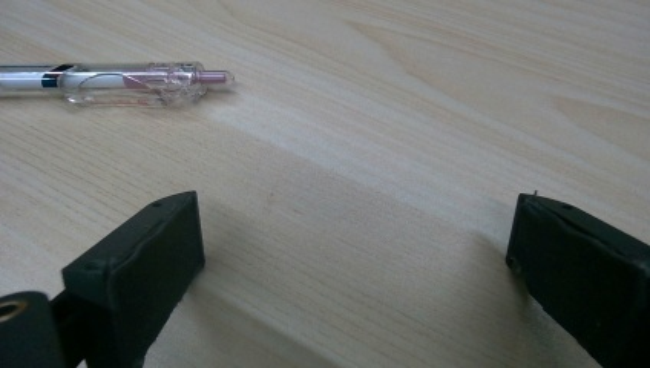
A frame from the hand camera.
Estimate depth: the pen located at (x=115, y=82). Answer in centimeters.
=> 11.9 cm
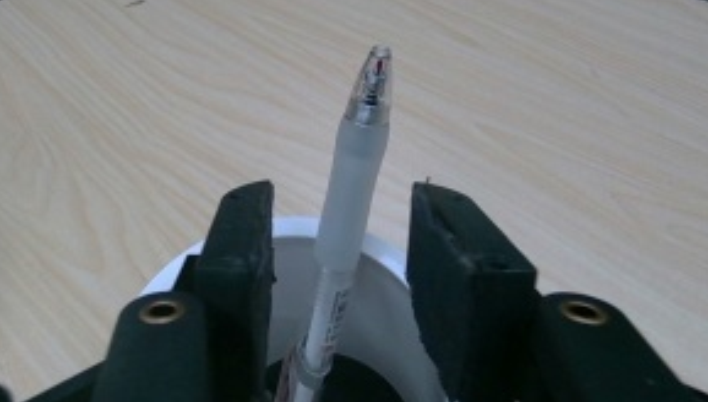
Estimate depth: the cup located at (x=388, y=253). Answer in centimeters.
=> 12.7 cm
